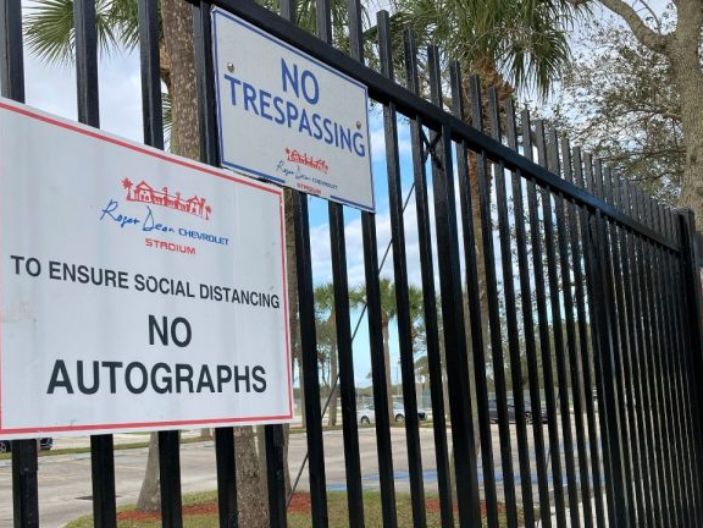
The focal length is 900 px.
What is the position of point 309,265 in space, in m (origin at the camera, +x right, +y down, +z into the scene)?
(-0.11, 0.00, 2.38)

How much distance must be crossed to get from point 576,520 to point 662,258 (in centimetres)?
255

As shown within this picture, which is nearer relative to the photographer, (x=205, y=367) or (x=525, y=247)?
(x=205, y=367)

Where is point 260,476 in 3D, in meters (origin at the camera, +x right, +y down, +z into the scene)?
(-0.92, 2.13, 9.05)

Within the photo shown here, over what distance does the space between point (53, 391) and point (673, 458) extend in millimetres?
4393

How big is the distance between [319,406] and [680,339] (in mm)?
4084

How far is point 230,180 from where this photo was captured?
204 cm

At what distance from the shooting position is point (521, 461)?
341 centimetres

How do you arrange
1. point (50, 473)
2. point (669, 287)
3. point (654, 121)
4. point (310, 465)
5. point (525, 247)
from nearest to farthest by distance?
point (310, 465) → point (525, 247) → point (669, 287) → point (654, 121) → point (50, 473)

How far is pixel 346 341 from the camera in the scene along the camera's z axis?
2.49m

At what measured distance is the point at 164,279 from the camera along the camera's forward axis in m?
1.81

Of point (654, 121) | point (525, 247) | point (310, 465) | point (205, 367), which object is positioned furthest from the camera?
point (654, 121)

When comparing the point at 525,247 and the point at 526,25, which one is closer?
the point at 525,247

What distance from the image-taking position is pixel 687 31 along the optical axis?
1191 cm

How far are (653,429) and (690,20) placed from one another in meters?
8.52

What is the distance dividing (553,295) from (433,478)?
43.0 feet

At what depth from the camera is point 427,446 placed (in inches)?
970

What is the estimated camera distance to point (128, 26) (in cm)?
1091

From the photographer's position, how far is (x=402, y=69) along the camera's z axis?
10.7 metres

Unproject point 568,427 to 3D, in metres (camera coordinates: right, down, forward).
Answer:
(0.85, 0.64, 3.56)

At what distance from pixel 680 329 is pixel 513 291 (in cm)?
286

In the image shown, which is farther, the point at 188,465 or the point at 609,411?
the point at 188,465

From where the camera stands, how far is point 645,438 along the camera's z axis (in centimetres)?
472
